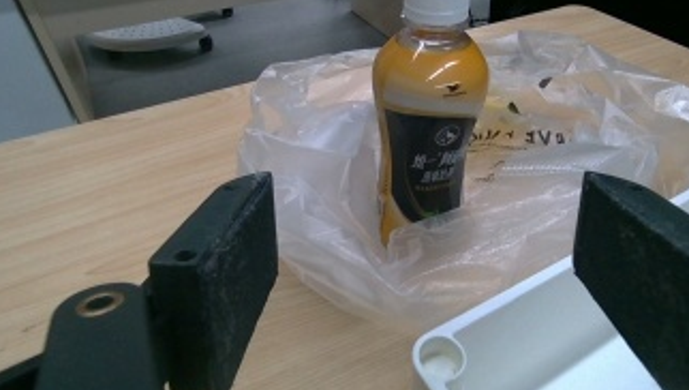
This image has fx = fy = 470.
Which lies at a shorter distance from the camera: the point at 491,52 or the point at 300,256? the point at 300,256
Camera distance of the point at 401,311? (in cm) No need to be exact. around 18 centimeters
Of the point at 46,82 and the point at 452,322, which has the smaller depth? the point at 452,322
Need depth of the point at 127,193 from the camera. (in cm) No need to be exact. around 35 centimeters
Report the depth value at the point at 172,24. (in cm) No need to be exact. around 174 centimeters
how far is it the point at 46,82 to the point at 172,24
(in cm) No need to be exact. around 61 centimeters
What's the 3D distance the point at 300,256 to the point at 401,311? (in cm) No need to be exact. around 5 centimeters
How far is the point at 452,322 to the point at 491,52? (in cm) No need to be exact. around 23 centimeters
